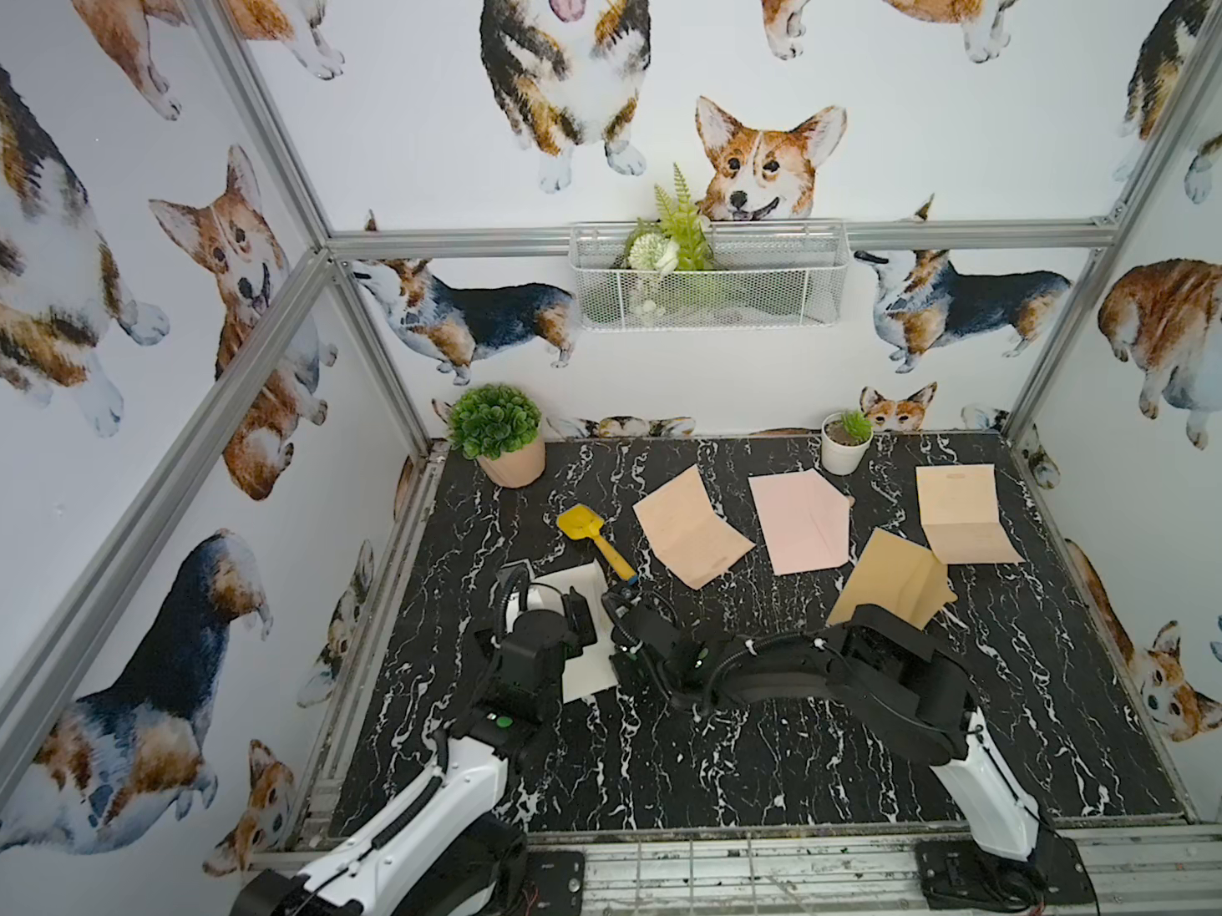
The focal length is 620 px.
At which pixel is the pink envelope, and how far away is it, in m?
(804, 522), 1.108 m
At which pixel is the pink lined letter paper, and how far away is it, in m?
(677, 519), 1.066 m
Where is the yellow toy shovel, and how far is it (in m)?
(580, 522), 1.085 m
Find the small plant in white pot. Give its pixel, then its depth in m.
(846, 435), 1.124 m
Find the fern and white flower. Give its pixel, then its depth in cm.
(673, 242), 83.2 cm
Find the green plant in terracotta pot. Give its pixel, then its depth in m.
(496, 427), 1.038 m
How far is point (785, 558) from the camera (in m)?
1.058
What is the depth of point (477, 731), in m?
0.609
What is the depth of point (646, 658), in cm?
74.2
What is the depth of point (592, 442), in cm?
125.4
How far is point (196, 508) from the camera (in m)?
0.652
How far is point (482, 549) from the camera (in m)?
1.082
